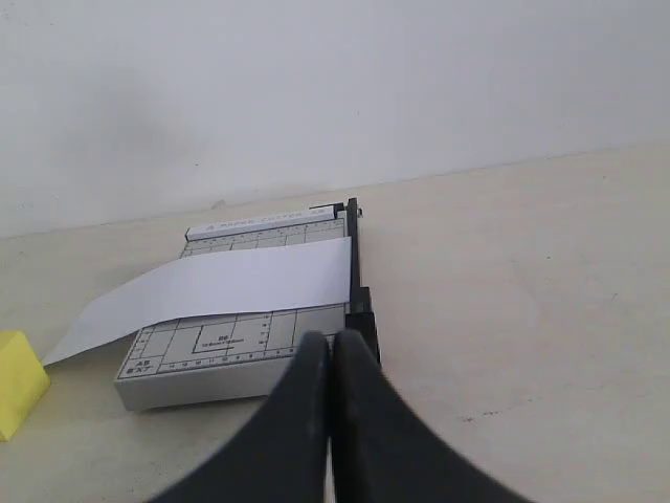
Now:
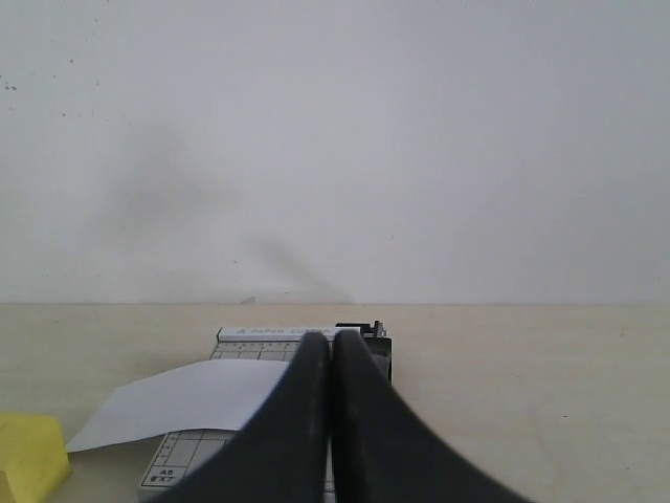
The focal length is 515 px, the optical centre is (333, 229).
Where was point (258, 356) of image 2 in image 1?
[229, 249]
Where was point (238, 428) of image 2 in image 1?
[214, 313]
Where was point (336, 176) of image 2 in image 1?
[286, 51]
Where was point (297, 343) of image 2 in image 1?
[269, 230]
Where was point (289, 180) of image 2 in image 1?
[235, 63]
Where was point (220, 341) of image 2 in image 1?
[189, 240]
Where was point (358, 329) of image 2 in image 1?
[329, 207]
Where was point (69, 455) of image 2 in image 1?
[45, 368]
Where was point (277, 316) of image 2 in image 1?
[249, 214]
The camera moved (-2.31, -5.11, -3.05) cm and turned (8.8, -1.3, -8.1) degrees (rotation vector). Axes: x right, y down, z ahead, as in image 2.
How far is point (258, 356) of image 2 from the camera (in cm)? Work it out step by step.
In image 1: (229, 249)
Lens distortion: small
With the camera's turn undone = (229, 249) rotated by (-8.8, 1.3, 8.1) degrees = (232, 314)
Shift in y = 314 - 356 = -42 px
Pixels from centre = 314 - 229 = 85 px
Depth = (focal length * move down - pixels from centre * move ahead) / shift = (515 * (-5.11) - 85 * (-3.05)) / (-42) = (-2631.65 - (-259.25)) / (-42) = -2372.4 / (-42) = 56.5 cm
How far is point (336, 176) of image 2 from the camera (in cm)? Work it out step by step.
In image 1: (286, 51)
Lens distortion: small
With the camera's turn undone = (286, 51) rotated by (-8.8, 1.3, 8.1) degrees = (318, 132)
Shift in y = 132 - 176 = -44 px
Pixels from centre = 132 - 229 = -97 px
Depth = (focal length * move down - pixels from centre * move ahead) / shift = (515 * (-5.11) - (-97) * (-3.05)) / (-44) = (-2631.65 - 295.85) / (-44) = -2927.5 / (-44) = 66.5 cm
